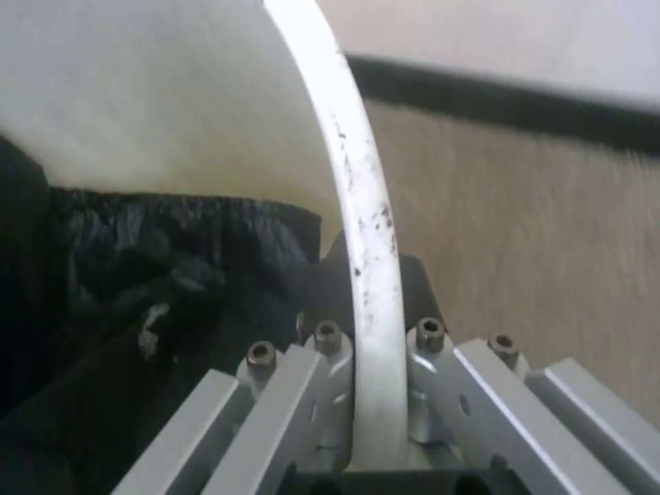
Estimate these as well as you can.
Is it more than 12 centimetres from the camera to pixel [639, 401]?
yes

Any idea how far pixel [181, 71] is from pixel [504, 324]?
33.6 centimetres

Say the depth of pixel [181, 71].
14.9 centimetres

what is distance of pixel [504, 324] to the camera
34.4 centimetres

